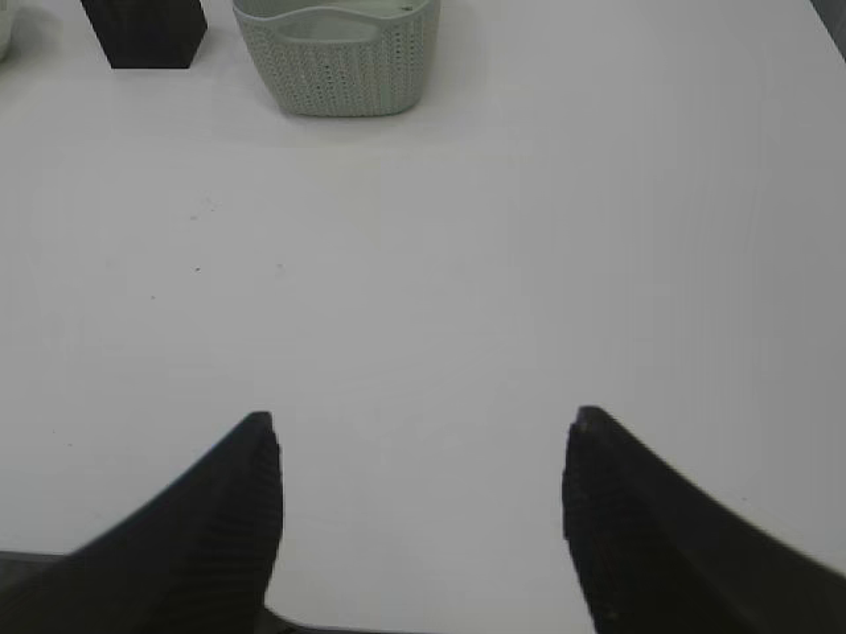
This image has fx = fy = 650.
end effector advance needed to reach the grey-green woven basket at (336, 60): 40.6 centimeters
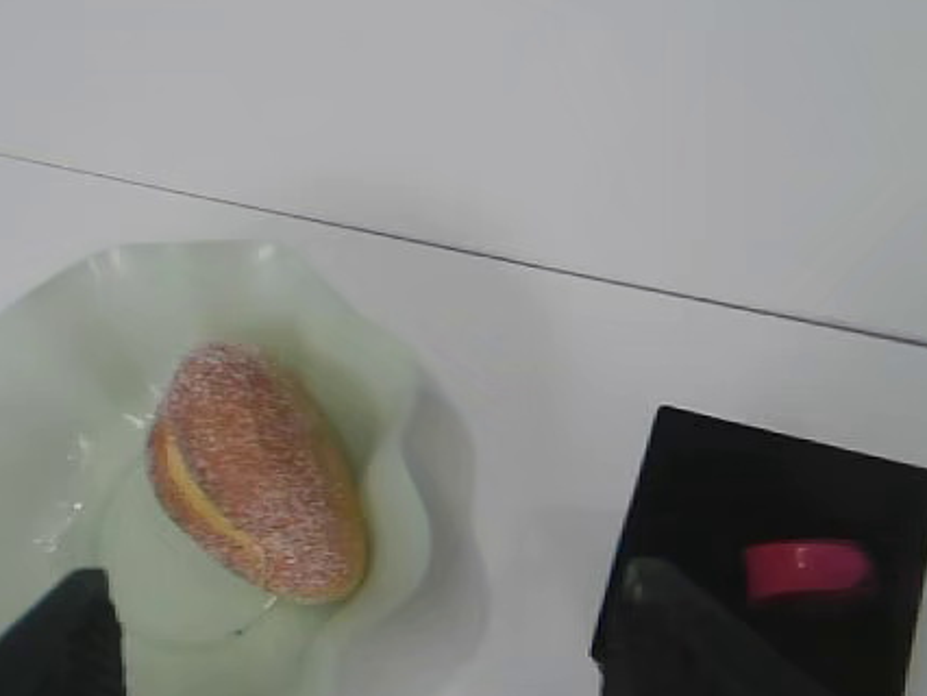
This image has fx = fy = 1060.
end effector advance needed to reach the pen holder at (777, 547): 12.8 centimeters
